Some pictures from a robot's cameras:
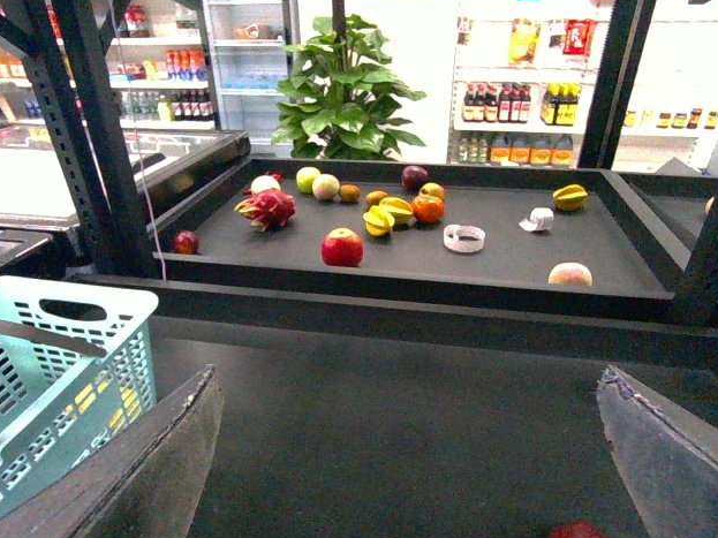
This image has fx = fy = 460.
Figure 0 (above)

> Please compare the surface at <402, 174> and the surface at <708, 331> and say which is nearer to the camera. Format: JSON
{"result": "surface at <708, 331>"}
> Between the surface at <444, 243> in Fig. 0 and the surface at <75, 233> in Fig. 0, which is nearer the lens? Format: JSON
{"result": "surface at <75, 233> in Fig. 0"}
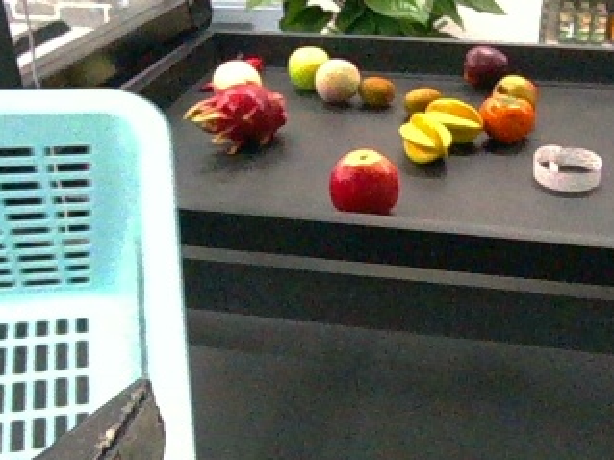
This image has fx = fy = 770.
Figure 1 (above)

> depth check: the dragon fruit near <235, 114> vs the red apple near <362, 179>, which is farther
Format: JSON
{"result": "dragon fruit"}
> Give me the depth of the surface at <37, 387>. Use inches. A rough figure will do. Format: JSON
{"result_in": 22}
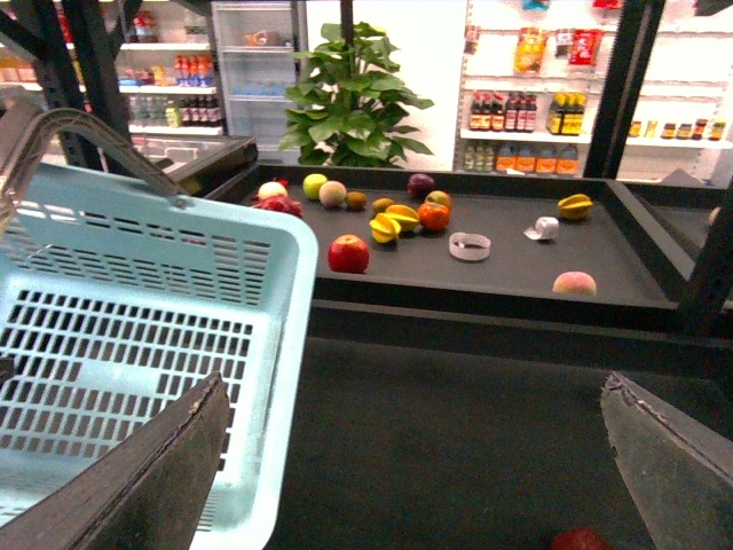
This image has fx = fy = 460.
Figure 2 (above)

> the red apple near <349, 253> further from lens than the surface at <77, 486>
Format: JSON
{"result": true}
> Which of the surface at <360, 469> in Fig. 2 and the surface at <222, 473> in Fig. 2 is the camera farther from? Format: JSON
{"result": "surface at <360, 469> in Fig. 2"}
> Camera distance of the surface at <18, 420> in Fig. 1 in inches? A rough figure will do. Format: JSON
{"result_in": 21}
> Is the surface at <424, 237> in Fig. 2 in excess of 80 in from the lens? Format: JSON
{"result": false}
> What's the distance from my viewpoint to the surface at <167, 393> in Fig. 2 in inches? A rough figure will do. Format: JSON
{"result_in": 21}
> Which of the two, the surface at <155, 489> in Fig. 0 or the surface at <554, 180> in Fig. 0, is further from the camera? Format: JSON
{"result": "surface at <554, 180> in Fig. 0"}
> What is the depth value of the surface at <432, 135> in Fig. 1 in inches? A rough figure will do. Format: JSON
{"result_in": 44}
